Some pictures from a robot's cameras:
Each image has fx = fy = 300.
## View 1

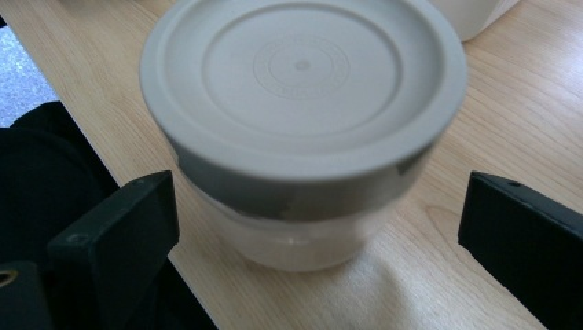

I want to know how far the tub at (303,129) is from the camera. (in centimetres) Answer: 6.7
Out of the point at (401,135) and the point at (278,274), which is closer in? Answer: point at (401,135)
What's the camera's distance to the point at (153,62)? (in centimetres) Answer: 7.2
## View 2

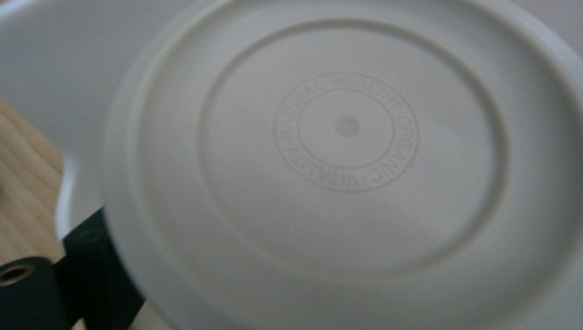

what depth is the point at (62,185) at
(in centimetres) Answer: 14.5
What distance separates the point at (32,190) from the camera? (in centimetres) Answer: 14.6
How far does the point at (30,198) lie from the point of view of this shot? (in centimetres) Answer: 14.4
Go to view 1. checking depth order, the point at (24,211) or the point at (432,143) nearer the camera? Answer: point at (432,143)
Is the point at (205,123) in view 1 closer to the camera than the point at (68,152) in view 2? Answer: yes
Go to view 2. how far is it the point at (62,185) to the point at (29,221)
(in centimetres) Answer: 2.1
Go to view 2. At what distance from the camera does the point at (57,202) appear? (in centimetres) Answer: 14.0
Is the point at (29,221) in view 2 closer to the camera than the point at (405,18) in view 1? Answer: no
